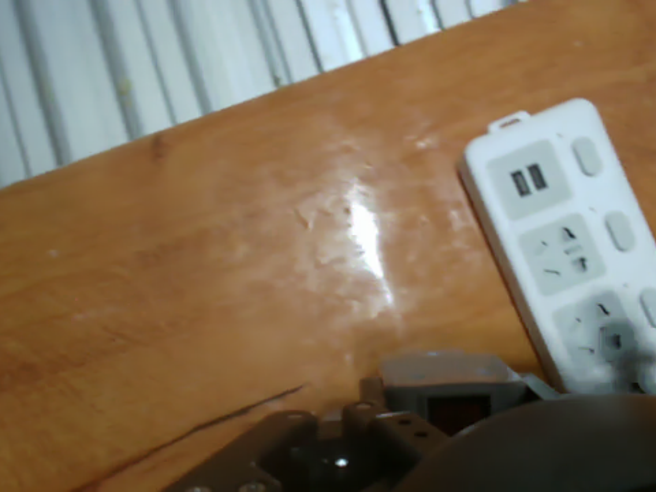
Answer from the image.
Give the depth of point column 621, row 64 relative to the camera.
[1] 16.7 cm
[2] 34.8 cm
[3] 151.4 cm
[4] 72.6 cm
[2]
Between point column 586, row 77 and point column 610, row 243, how far is it?
[1] 10.4 cm
[2] 4.0 cm
[3] 6.4 cm
[4] 16.7 cm
[1]
In this picture, how far from the camera is point column 610, row 243?
[1] 74.4 cm
[2] 19.7 cm
[3] 30.6 cm
[4] 47.8 cm
[3]
How far into the scene is point column 550, row 135, counting from the camera?
[1] 31.4 cm
[2] 200.7 cm
[3] 58.3 cm
[4] 108.1 cm
[1]
